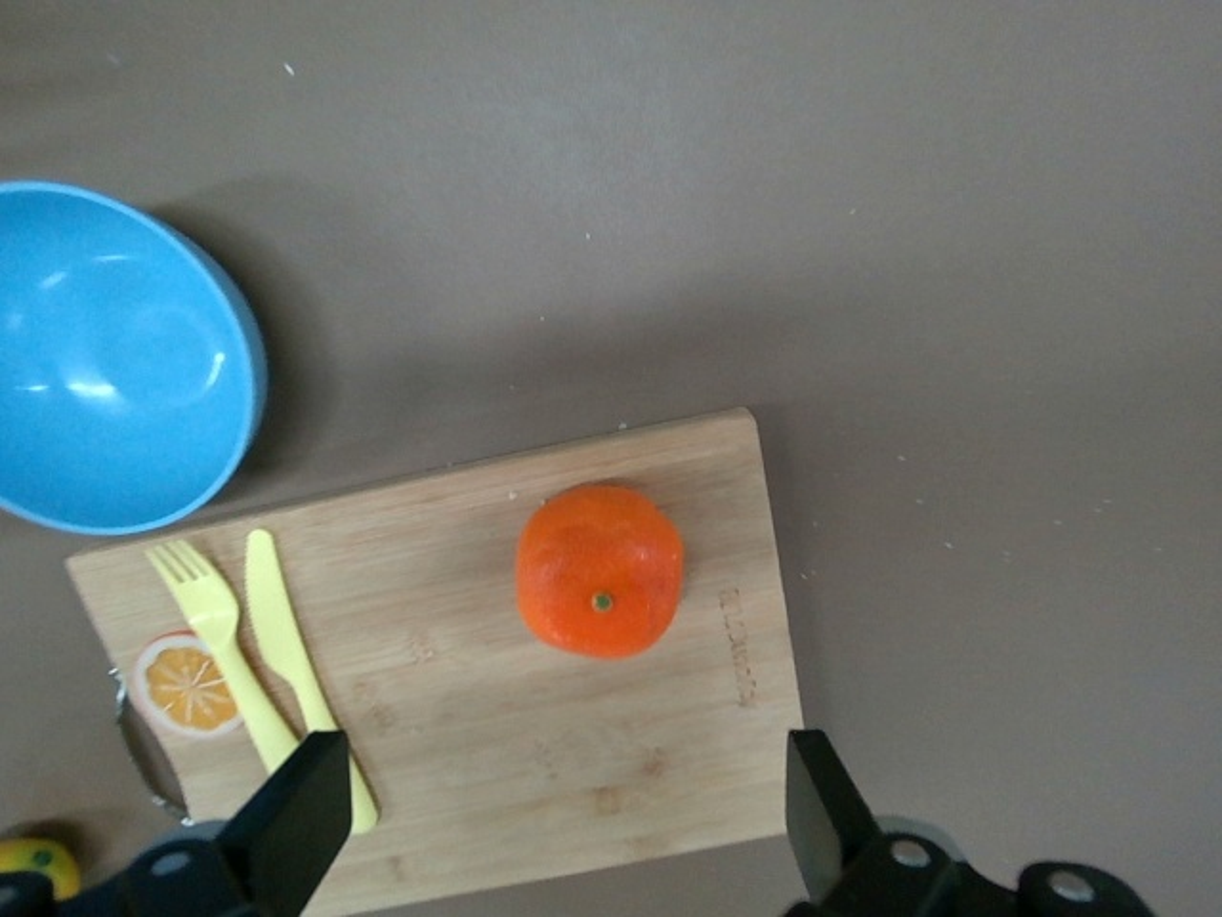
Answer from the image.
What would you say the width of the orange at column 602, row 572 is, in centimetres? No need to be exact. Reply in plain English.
Width-wise, the orange at column 602, row 572 comes in at 7 centimetres.
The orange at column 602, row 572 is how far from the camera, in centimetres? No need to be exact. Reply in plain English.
The distance from the camera to the orange at column 602, row 572 is 29 centimetres.
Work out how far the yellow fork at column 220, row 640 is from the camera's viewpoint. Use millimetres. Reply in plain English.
The estimated depth of the yellow fork at column 220, row 640 from the camera is 349 millimetres.
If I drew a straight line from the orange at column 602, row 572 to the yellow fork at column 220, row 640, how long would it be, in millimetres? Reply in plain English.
The estimated distance from the yellow fork at column 220, row 640 to the orange at column 602, row 572 is 196 millimetres.
